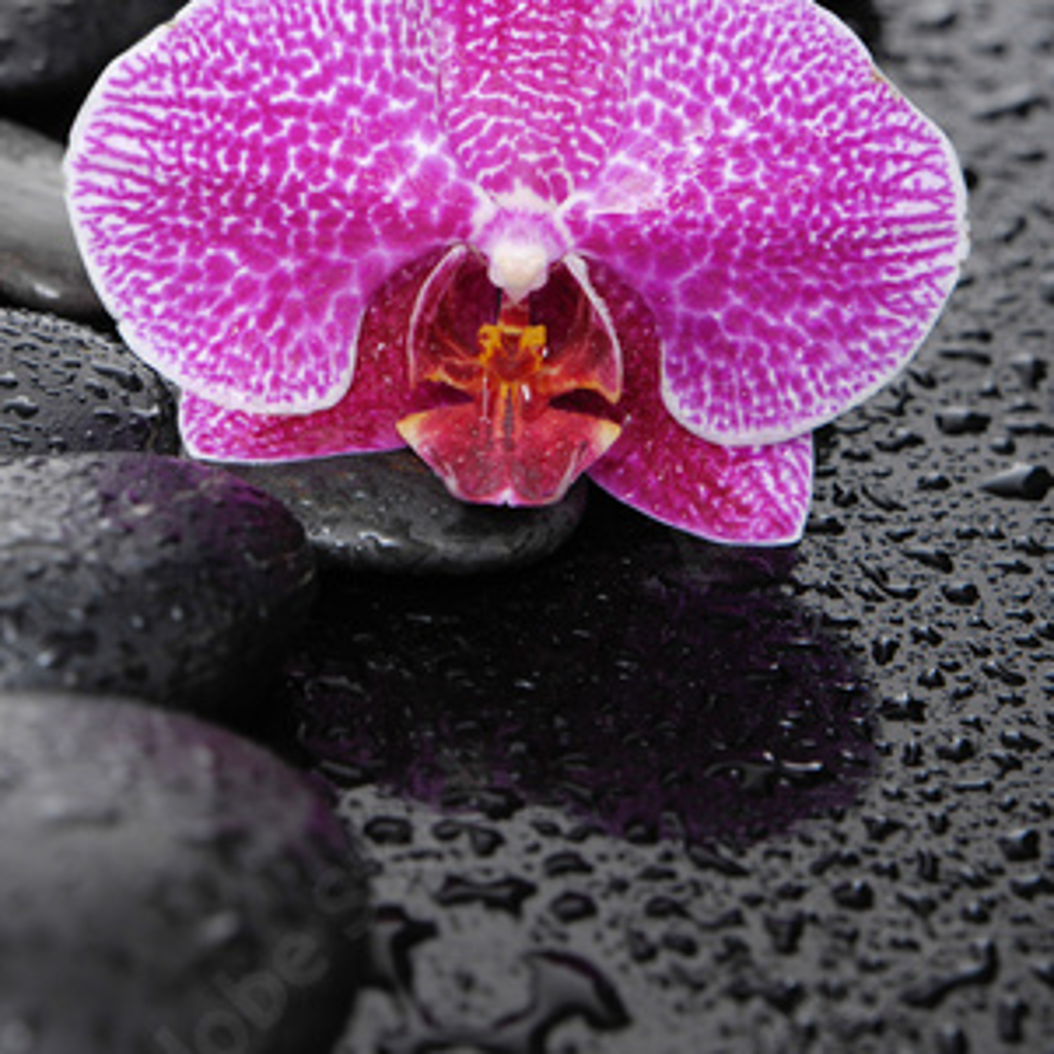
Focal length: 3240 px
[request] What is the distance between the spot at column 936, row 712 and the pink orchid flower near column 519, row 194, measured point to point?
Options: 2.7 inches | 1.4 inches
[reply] 2.7 inches
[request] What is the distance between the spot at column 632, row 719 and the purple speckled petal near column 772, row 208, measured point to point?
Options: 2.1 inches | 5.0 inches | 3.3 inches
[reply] 2.1 inches
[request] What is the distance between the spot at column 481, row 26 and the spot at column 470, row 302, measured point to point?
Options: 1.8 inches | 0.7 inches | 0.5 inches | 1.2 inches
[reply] 1.2 inches
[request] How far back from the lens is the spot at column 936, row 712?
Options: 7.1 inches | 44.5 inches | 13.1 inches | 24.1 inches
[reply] 13.1 inches
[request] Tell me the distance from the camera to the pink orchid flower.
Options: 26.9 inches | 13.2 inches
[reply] 13.2 inches
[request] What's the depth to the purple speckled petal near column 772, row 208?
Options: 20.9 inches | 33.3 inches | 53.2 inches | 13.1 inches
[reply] 13.1 inches
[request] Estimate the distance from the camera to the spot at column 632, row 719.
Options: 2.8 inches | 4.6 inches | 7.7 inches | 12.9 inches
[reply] 12.9 inches
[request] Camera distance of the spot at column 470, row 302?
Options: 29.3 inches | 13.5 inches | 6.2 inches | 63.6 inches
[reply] 13.5 inches
